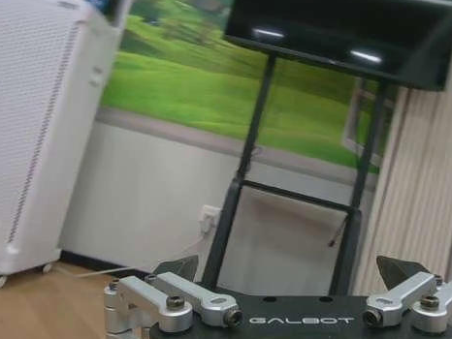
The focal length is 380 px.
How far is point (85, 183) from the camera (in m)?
1.800
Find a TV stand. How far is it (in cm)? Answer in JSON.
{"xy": [342, 272], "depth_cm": 149.2}
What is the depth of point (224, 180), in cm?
180.4
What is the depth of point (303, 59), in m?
1.602
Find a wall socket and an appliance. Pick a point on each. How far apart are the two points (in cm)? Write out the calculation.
Wall socket: at (210, 214), depth ≈ 178.1 cm
Appliance: at (40, 46), depth ≈ 133.5 cm
Gap in the image plane ≈ 83.6 cm
Depth gap = 178.1 - 133.5 = 44.6 cm
Distance = sqrt(gap in the image plane^2 + depth gap^2) = sqrt(83.6^2 + 44.6^2) = 94.8 cm
